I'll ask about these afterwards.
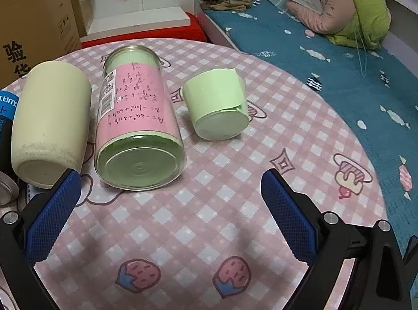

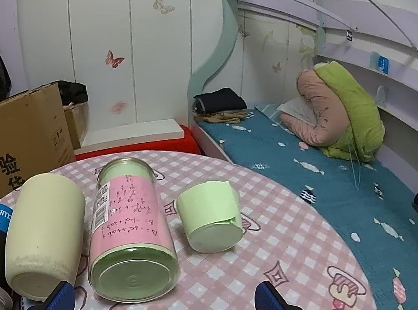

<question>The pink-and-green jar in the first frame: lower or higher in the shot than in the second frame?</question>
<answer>higher</answer>
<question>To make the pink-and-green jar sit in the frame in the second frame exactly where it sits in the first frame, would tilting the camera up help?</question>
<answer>no</answer>
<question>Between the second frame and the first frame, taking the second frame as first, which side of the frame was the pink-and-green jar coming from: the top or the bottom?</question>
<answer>the bottom</answer>
